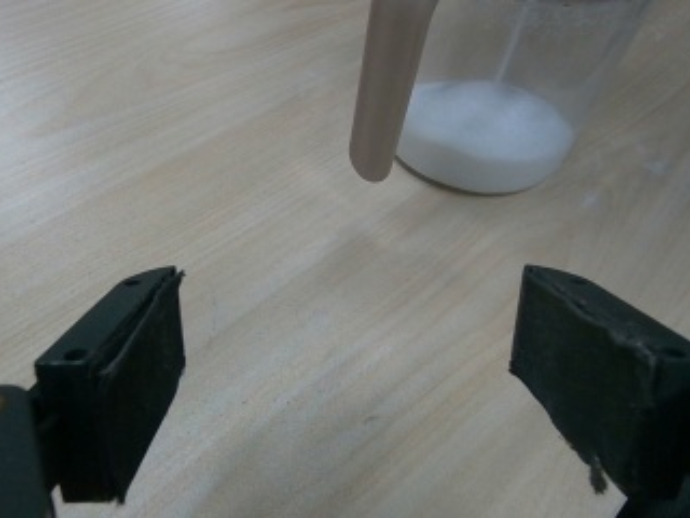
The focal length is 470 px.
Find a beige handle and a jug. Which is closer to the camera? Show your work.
Beige handle: at (397, 57), depth ≈ 12.7 cm
Jug: at (486, 70), depth ≈ 15.4 cm
Compare the depths: 12.7 < 15.4
Closer: beige handle
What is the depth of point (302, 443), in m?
0.131
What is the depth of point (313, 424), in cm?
13.4
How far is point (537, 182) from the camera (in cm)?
19.1
